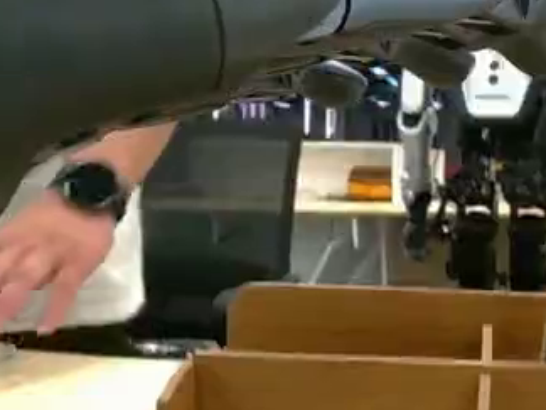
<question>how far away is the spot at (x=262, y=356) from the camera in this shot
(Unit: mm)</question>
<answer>223 millimetres</answer>
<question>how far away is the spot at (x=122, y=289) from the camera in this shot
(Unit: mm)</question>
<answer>724 millimetres</answer>
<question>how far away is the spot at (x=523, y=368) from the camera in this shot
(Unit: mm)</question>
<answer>192 millimetres</answer>
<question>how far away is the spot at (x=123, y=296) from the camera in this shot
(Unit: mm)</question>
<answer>724 millimetres</answer>
